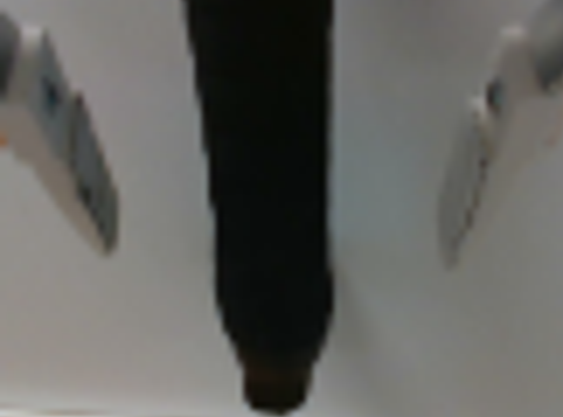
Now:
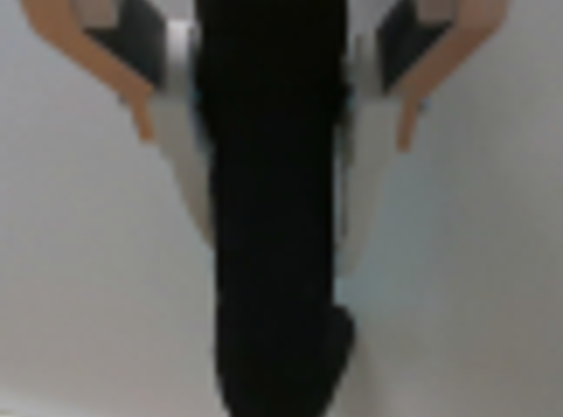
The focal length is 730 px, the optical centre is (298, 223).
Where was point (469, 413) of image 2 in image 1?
[139, 300]
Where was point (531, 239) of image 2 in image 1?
[139, 126]
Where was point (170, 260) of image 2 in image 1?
out of view
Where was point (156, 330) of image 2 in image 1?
out of view
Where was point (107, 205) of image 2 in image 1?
out of view
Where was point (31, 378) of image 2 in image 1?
out of view
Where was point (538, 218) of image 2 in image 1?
[139, 105]
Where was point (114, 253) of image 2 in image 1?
out of view
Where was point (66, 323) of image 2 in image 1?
out of view
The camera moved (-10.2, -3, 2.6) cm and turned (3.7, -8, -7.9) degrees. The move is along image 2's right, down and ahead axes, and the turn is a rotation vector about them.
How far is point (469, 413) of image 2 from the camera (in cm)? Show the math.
In image 1: (139, 300)
Lens distortion: small
Without the rotation = (139, 300) rotated by (-3.7, 8, 7.9) degrees = (230, 330)
Shift in x = 230 - 469 = -239 px
Pixels from centre = 230 - 298 = -68 px
Depth = (focal length * move right - pixels from centre * move ahead) / shift = (730 * (-10.2) - (-68) * 2.6) / (-239) = (-7446 - (-176.8)) / (-239) = -7269.2 / (-239) = 30.4 cm
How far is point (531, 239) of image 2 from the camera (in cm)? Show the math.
In image 1: (139, 126)
Lens distortion: small
Without the rotation = (139, 126) rotated by (-3.7, 8, 7.9) degrees = (255, 162)
Shift in x = 255 - 531 = -276 px
Pixels from centre = 255 - 298 = -43 px
Depth = (focal length * move right - pixels from centre * move ahead) / shift = (730 * (-10.2) - (-43) * 2.6) / (-276) = (-7446 - (-111.8)) / (-276) = -7334.2 / (-276) = 26.6 cm
